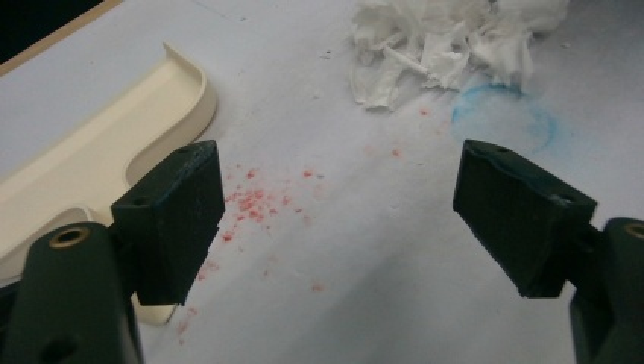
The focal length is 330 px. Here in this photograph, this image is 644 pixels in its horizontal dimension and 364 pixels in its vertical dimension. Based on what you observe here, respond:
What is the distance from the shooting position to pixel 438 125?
0.538 ft

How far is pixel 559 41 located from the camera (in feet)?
0.570

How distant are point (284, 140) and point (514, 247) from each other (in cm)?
12.9

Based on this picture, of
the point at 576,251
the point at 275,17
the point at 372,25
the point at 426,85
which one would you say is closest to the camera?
the point at 576,251

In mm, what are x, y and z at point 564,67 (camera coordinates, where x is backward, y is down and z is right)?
(-164, -58, 123)

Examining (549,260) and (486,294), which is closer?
(549,260)

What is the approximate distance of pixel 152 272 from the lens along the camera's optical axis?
7.4 cm

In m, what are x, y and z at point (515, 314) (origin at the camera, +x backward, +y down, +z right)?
(-0.113, 0.047, 0.068)

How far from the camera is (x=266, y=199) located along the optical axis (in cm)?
16.5

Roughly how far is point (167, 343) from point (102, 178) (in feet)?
0.392

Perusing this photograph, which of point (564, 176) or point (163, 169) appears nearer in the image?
point (163, 169)

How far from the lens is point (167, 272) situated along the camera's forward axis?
0.074m

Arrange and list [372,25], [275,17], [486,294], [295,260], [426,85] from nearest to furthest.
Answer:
[486,294] < [295,260] < [426,85] < [372,25] < [275,17]

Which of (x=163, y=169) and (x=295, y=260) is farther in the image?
(x=295, y=260)

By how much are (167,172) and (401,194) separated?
100mm

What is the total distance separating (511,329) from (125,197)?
125 millimetres

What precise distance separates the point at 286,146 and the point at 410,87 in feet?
0.249

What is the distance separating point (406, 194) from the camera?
148 mm

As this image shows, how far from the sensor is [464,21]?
19.4 cm

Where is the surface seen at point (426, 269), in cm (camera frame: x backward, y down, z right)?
(-12.9, 3.5, 4.1)

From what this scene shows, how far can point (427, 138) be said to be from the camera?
0.161 m

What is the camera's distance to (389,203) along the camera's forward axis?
148 mm

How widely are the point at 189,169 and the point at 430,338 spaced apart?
9.9cm
